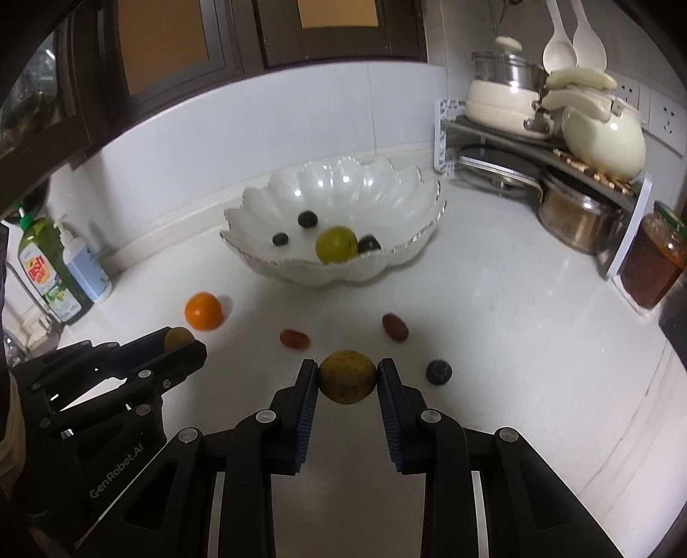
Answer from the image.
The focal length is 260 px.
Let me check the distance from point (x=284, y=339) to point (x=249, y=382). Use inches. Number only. 2.1
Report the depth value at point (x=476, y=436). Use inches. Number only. 2.7
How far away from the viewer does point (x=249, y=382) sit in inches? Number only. 8.8
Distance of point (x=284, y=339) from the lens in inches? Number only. 9.6
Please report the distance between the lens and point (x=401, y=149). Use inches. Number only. 19.3
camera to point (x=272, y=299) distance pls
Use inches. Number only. 11.7
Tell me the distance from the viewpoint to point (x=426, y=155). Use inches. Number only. 19.9
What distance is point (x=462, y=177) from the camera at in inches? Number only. 19.3
